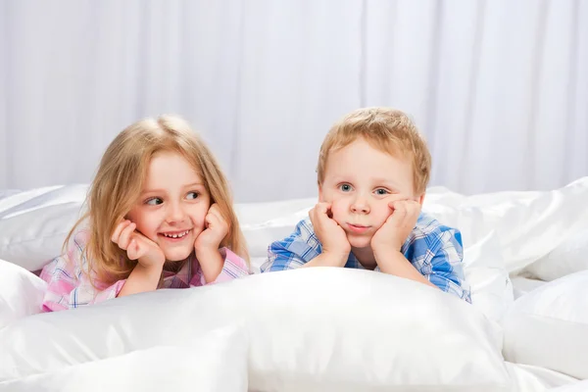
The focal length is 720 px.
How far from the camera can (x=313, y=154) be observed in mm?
3160

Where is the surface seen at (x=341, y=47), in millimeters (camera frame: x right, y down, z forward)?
(206, -643, 3111)

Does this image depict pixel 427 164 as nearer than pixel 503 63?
Yes

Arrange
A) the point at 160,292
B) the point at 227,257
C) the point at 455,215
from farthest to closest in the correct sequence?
the point at 455,215 > the point at 227,257 > the point at 160,292

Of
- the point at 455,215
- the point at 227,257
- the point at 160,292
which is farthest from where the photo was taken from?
the point at 455,215

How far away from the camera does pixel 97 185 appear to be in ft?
4.21

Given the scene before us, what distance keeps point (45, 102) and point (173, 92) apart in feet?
1.87

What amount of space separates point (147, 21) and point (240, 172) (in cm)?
77

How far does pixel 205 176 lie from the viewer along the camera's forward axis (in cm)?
125

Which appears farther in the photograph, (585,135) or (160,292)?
(585,135)

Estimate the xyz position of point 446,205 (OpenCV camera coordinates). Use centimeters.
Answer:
(39, 2, 184)

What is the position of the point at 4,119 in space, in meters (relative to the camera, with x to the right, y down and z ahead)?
(-1.27, -0.34, 3.16)

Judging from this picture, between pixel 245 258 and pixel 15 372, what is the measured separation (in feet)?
2.04

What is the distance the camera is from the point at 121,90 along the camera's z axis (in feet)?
10.2

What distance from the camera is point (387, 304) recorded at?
0.88 meters

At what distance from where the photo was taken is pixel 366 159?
1.18 metres

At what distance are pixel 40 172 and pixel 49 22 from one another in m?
0.66

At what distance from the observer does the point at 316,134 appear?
3.14 meters

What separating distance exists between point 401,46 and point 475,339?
94.7 inches

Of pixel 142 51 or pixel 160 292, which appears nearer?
pixel 160 292

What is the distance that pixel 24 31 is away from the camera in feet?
10.2

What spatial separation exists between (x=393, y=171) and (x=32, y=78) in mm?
2372

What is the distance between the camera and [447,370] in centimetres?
82
